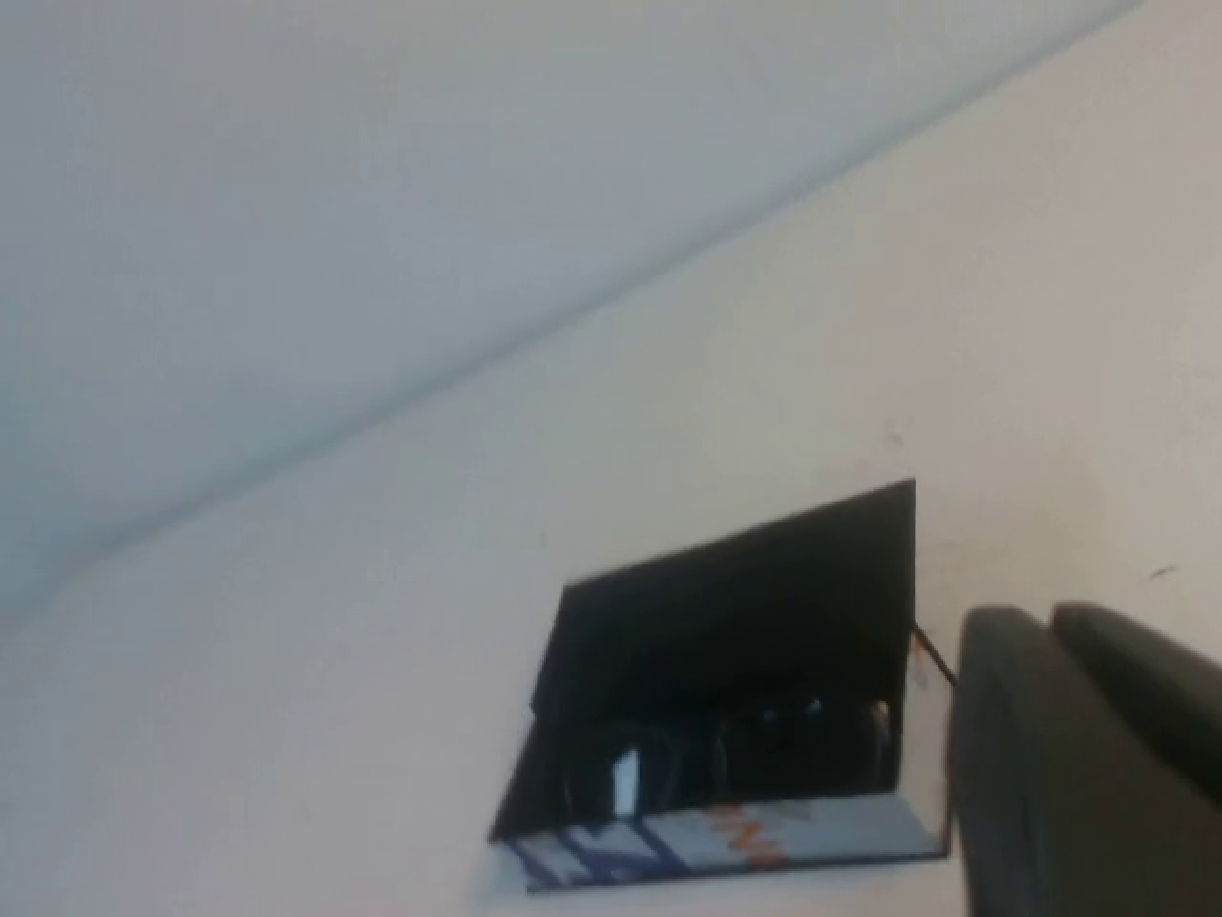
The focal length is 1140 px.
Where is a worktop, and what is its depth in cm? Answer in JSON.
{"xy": [346, 633], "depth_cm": 69.9}
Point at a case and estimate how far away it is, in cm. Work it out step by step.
Position in the image: (736, 612)
Edges: (702, 548), (730, 871)
Apparent size = √((730 - 702)² + (871 - 548)²) = 324 px
Actual size ≈ 12.5 cm
Distance from the camera = focal length · actual size / apparent size = 1140 · 12.5 / 324 = 44.0 cm
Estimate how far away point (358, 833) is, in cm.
54.3
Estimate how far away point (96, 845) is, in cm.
68.9
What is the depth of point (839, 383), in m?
0.577
